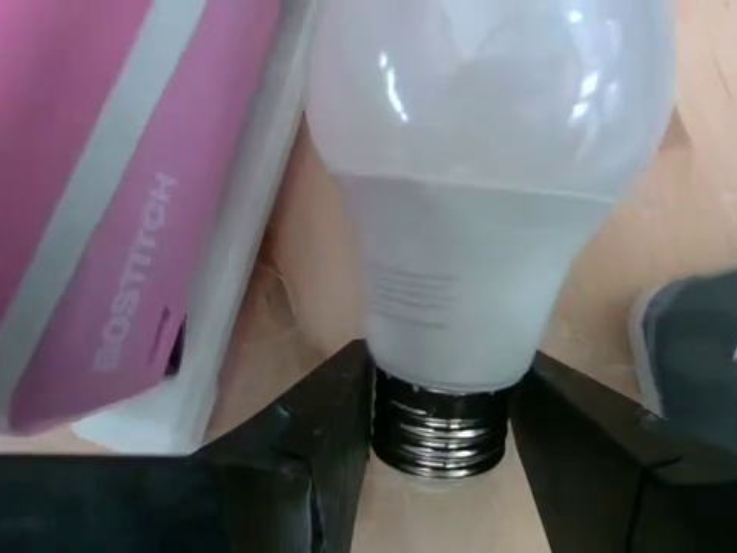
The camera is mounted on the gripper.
The z-distance from the camera to the frosted-white lightbulb at (482, 169) is 2.7 in.
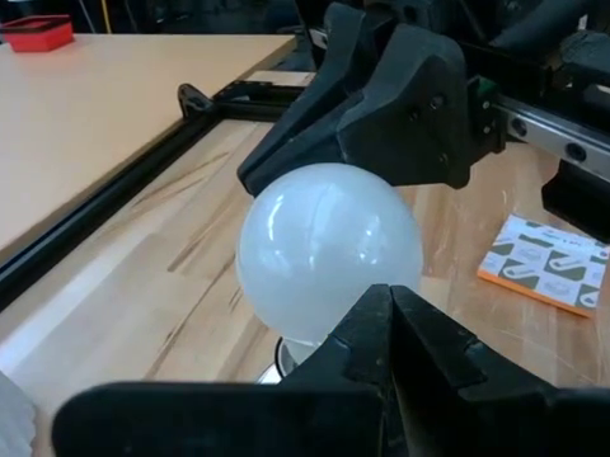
The z-distance from the camera to the lightbulb at (329, 248) is 4.7 in.
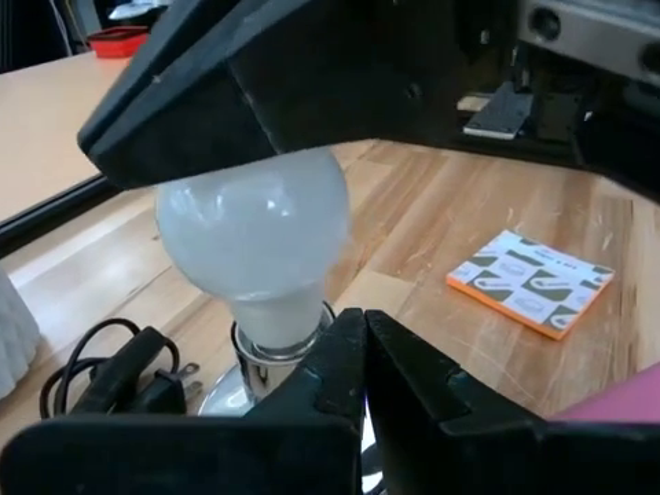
The z-distance from the camera to the frosted-white lightbulb at (257, 226) is 4.3 in.
